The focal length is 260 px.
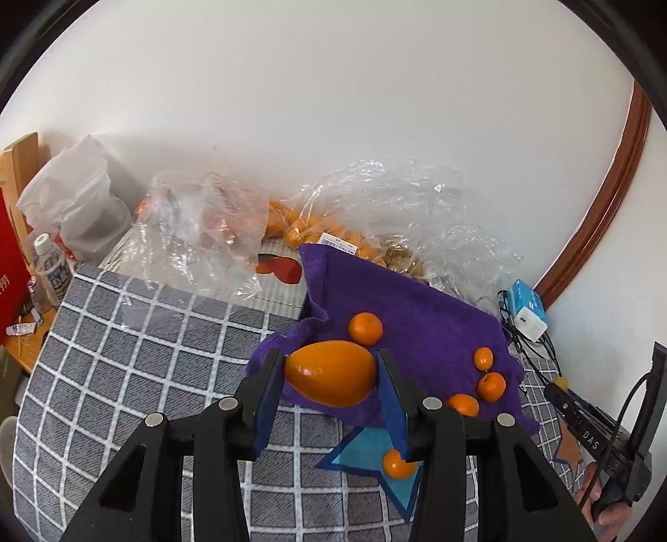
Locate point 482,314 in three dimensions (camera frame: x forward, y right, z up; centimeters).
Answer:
(37.5, 25.7, -4.2)

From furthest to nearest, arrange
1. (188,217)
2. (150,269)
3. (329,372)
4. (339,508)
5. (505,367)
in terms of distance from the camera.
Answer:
1. (505,367)
2. (188,217)
3. (150,269)
4. (339,508)
5. (329,372)

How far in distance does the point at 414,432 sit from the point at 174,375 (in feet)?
0.708

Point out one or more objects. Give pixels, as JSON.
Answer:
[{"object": "water bottle", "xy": [49, 263]}]

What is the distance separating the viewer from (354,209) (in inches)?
15.42

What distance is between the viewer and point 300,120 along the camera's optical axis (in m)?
0.341

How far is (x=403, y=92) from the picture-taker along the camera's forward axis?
1.004ft

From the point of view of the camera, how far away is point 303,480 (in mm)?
173

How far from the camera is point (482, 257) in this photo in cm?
41.7

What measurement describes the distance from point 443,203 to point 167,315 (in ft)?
1.466

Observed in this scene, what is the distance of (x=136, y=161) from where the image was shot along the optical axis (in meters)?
0.350

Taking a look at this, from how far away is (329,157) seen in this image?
1.260 feet

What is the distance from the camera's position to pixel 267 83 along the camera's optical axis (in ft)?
0.972

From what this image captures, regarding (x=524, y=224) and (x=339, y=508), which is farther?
(x=524, y=224)

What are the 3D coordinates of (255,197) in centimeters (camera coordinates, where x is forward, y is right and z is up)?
(34.5, -10.7, 13.3)

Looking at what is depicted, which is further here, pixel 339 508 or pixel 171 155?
pixel 171 155

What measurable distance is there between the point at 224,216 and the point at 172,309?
0.129 meters

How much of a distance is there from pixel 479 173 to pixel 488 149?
0.176 feet
